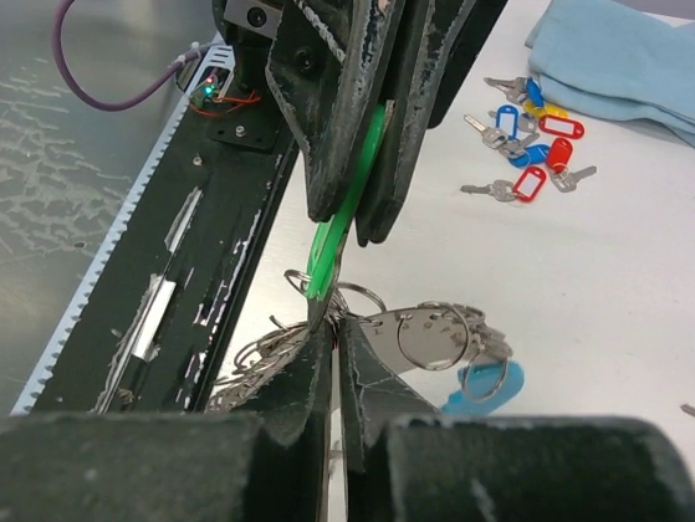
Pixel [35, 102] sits 509mm from the camera.
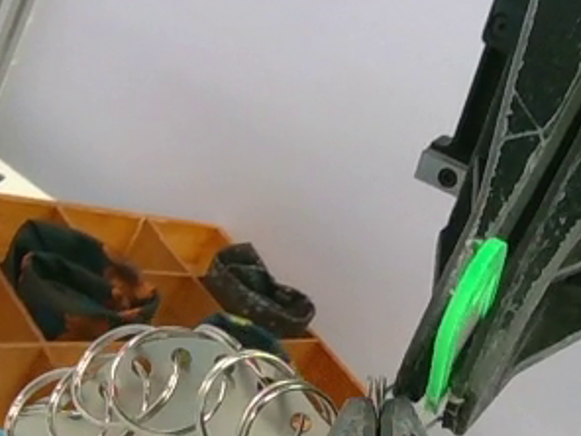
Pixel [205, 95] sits 748mm from the camera.
